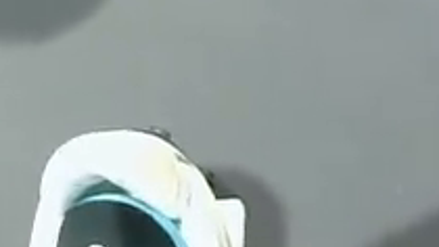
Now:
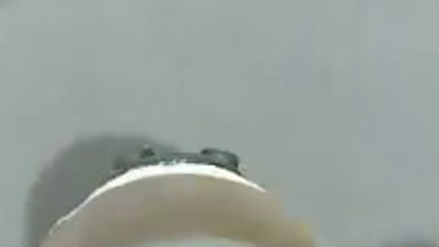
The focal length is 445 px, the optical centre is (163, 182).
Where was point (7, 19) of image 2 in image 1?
[66, 52]
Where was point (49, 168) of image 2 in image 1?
hidden
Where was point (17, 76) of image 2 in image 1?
[72, 91]
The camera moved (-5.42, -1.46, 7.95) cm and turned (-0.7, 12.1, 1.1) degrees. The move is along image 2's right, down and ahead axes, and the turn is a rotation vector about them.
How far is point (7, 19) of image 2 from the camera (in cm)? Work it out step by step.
Same point in image 1: (66, 52)
Lens distortion: too large to triangulate
Estimated depth ≈ 18.5 cm
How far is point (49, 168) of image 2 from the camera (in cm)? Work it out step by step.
Same point in image 1: hidden, so can't triangulate
Estimated depth ≈ 17.2 cm
